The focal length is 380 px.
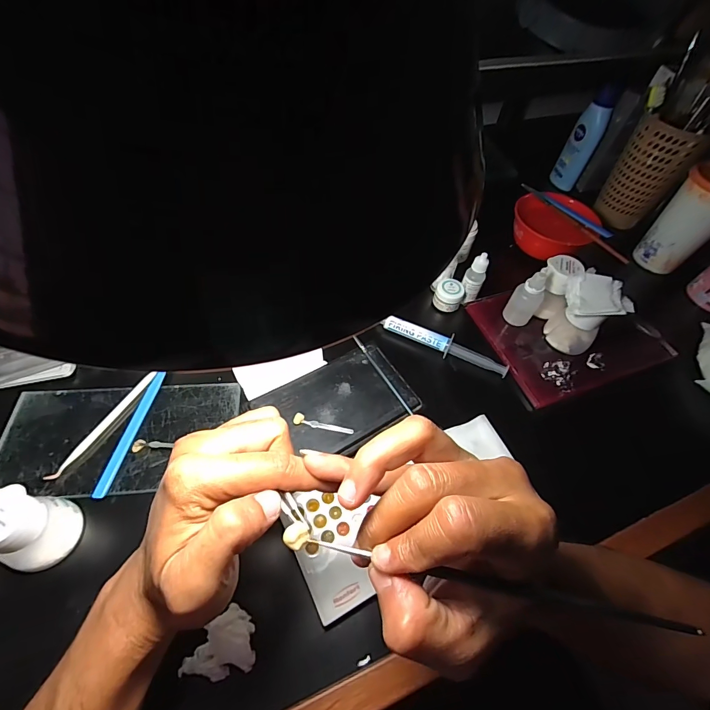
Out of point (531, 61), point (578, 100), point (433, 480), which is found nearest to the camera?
point (433, 480)

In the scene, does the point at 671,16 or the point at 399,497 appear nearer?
the point at 399,497

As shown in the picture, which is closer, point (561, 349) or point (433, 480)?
point (433, 480)

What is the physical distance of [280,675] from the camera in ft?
0.889

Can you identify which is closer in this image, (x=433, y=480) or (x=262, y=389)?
(x=433, y=480)

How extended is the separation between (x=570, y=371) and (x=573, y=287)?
91mm

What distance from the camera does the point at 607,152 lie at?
0.568m

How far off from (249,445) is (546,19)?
0.617 metres

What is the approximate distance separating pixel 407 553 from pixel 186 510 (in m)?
0.105

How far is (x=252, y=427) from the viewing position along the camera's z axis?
0.219 meters

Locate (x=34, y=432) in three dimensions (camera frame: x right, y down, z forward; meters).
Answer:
(-0.286, 0.069, 0.336)

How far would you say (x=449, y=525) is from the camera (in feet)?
0.482

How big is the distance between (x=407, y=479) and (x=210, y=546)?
9.1 centimetres

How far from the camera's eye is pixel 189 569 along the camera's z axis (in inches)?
6.46

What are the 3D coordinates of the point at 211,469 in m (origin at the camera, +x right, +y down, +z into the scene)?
(-0.070, 0.056, 0.184)

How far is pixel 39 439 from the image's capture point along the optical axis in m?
0.333

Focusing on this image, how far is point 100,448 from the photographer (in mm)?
334

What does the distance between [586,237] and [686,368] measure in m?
0.195

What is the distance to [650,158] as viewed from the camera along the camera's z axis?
1.640 ft

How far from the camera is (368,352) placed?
1.309 feet

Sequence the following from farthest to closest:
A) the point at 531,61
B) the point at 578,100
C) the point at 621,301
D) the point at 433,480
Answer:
1. the point at 578,100
2. the point at 531,61
3. the point at 621,301
4. the point at 433,480

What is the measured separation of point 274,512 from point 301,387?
0.190m

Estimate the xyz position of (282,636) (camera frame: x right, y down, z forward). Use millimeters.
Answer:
(-54, 209, 280)
